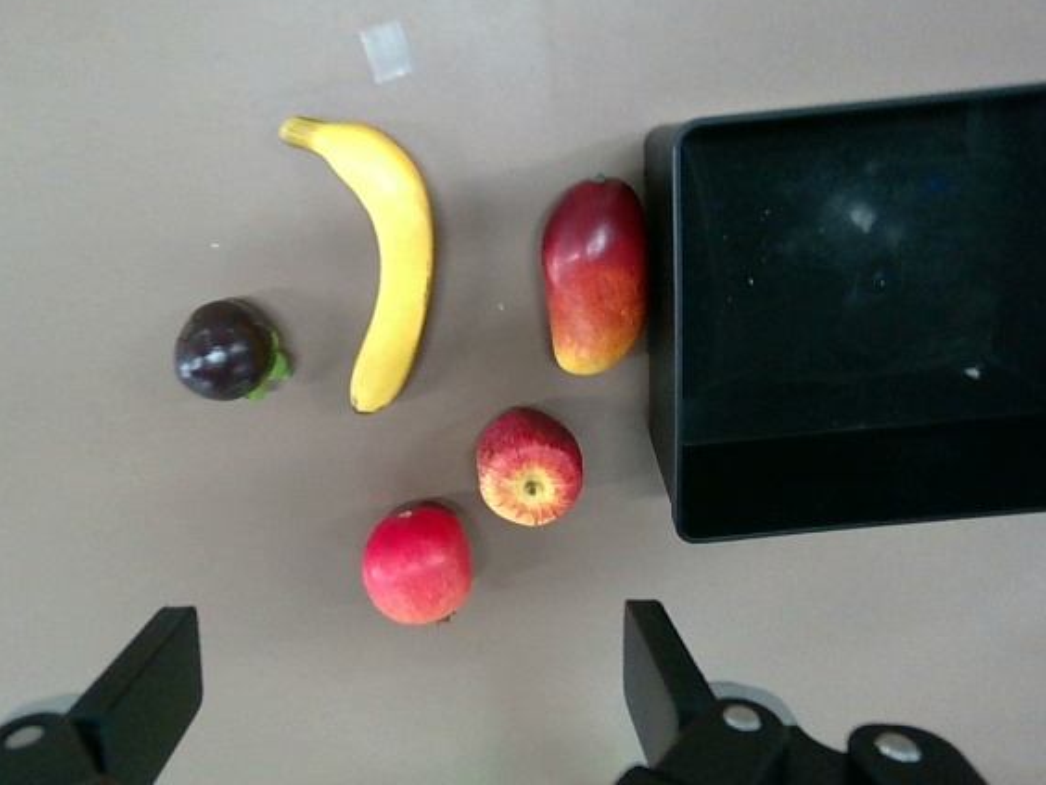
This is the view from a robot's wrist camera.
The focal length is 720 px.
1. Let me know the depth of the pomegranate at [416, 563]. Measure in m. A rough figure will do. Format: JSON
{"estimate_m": 0.47}
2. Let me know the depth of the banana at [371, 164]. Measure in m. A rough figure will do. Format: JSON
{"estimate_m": 0.42}
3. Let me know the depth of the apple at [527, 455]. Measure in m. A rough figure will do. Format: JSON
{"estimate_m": 0.45}
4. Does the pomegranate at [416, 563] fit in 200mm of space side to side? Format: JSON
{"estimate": true}
